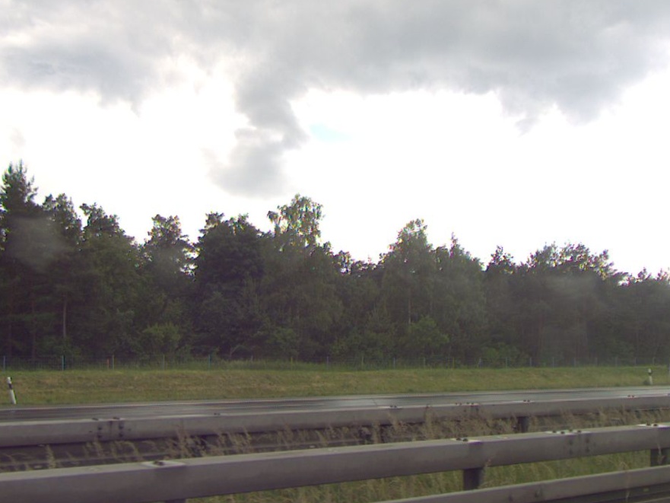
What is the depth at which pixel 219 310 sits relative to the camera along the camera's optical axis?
59930mm

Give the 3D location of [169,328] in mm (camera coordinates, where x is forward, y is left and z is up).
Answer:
(51284, 11571, -5075)

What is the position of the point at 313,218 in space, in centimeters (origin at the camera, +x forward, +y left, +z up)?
(6459, 195, 260)

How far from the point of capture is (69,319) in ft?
159

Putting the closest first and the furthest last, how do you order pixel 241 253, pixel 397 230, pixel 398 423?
pixel 398 423 < pixel 241 253 < pixel 397 230

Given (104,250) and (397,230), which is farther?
(397,230)

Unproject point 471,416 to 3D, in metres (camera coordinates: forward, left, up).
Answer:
(7.10, -1.24, -1.47)

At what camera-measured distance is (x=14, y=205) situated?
49.4 metres

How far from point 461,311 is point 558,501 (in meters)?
68.4

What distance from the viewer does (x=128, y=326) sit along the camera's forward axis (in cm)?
5654

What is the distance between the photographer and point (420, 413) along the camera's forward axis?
7.50 meters

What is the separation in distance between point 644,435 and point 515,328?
7621 cm

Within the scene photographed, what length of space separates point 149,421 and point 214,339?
56271mm

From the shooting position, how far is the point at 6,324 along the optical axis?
168 ft

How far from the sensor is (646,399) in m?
9.87

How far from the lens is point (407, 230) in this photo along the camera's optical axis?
7212 cm

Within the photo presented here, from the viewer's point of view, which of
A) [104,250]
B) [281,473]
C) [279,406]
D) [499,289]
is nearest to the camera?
[281,473]

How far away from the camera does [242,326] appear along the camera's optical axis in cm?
5918

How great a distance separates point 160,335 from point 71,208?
10.8m

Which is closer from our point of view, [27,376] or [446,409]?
[446,409]

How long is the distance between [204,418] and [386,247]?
6601 centimetres

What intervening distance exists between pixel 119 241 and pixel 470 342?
33.2 m
